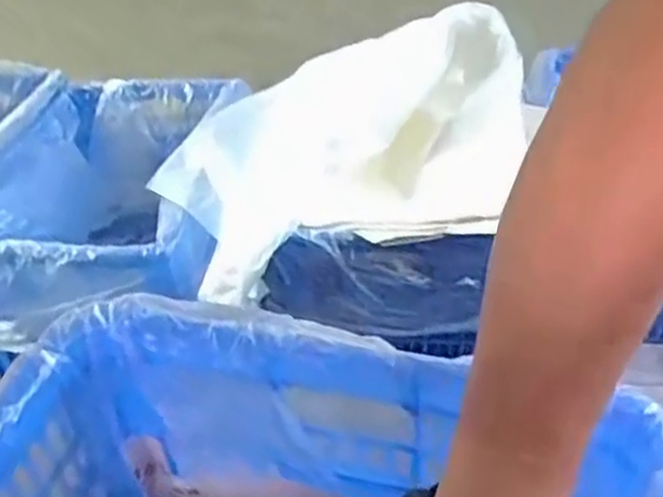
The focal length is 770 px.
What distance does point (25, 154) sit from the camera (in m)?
1.219

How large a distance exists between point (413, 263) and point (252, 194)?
41.1cm

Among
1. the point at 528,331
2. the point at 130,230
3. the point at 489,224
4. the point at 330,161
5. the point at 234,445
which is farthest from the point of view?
the point at 130,230

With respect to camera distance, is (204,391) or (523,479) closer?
(523,479)

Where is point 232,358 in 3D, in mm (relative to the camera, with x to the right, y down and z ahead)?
(-57, 63, 442)

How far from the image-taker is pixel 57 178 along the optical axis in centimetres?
127.0

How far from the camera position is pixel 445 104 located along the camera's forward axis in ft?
3.471

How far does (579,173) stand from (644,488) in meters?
0.151

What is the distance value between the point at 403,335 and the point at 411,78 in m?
0.345

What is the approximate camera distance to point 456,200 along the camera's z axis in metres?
1.045

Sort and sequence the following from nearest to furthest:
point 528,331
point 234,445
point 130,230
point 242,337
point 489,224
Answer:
point 528,331 < point 242,337 < point 234,445 < point 489,224 < point 130,230

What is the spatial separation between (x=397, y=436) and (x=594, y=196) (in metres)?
0.204

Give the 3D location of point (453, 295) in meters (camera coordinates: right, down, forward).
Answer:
(0.152, 0.058, 0.962)

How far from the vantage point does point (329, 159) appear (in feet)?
3.953

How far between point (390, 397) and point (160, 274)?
582 millimetres

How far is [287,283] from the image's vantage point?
3.229 feet

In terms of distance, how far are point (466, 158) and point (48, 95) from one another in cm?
70.6

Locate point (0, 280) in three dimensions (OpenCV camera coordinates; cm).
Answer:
(-41.7, 4.1, 97.1)

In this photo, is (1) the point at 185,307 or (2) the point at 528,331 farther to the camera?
(1) the point at 185,307

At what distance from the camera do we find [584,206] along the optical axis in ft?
1.000

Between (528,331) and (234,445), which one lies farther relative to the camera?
(234,445)

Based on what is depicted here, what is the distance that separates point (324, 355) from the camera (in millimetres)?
429

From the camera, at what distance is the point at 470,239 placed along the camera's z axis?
918 mm
